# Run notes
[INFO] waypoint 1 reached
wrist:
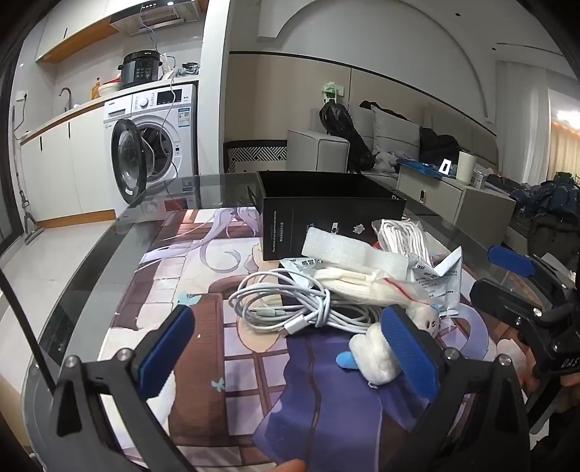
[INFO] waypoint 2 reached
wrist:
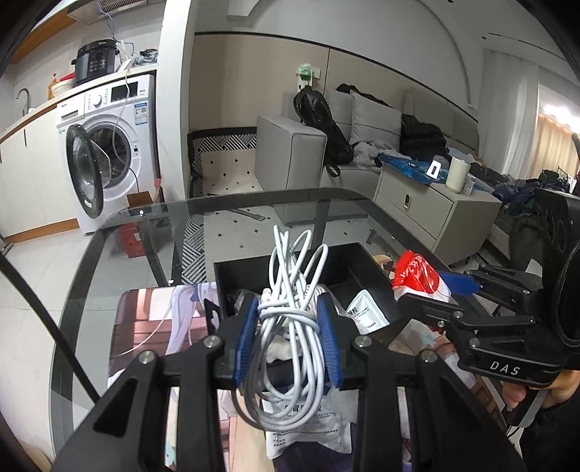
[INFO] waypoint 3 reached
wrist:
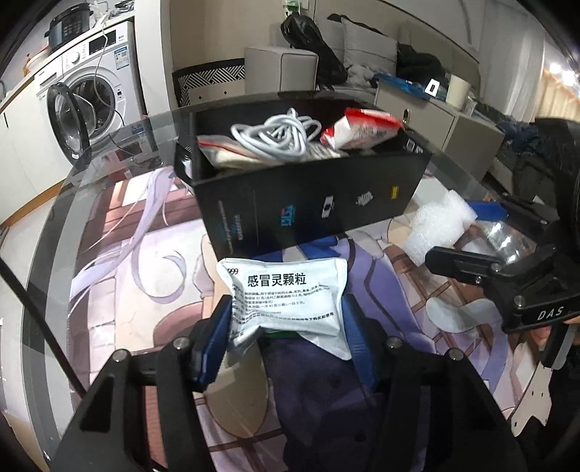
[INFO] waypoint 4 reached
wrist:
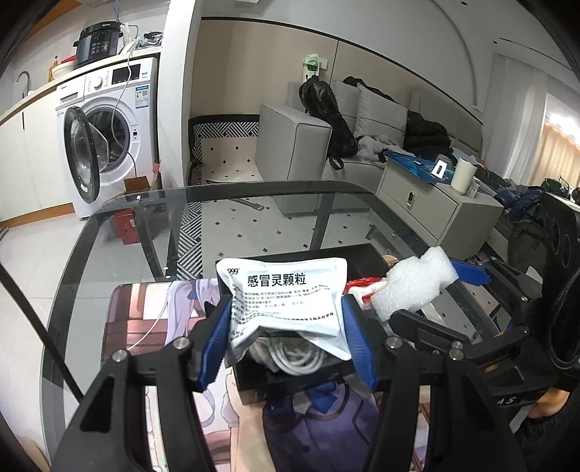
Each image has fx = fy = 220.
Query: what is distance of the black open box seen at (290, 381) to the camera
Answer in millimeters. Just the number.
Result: 130
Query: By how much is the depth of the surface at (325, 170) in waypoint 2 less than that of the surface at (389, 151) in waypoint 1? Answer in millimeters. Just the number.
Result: 302
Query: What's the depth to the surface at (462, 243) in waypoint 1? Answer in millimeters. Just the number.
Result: 331
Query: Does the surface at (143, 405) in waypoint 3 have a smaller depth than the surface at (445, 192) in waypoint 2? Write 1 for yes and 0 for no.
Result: 1
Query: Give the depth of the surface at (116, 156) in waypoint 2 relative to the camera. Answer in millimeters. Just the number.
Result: 829
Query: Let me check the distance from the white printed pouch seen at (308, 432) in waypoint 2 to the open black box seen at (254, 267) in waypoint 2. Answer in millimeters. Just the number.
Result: 179
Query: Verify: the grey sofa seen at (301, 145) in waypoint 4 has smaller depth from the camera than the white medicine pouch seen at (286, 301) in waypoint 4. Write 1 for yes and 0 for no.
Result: 0
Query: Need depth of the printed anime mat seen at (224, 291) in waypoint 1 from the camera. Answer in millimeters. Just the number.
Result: 206
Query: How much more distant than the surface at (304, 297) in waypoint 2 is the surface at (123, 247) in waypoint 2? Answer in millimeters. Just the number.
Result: 203
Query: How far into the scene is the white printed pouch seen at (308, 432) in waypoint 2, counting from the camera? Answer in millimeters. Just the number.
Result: 144
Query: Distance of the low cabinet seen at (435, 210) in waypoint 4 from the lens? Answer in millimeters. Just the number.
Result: 720
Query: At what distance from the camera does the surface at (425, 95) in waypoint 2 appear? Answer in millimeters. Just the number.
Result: 1626
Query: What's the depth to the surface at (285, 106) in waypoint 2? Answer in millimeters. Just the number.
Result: 1481
